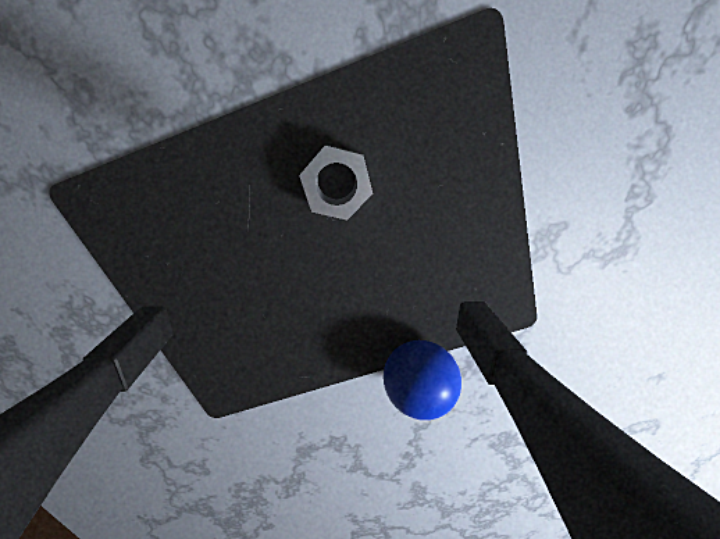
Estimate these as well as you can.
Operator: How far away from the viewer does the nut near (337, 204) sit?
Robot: around 19.4cm
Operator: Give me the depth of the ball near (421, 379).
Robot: around 21.3cm
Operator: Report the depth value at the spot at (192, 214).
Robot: around 20.7cm
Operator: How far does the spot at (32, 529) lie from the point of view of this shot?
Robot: around 125.9cm
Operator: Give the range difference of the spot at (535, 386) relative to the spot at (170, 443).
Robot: around -21.4cm
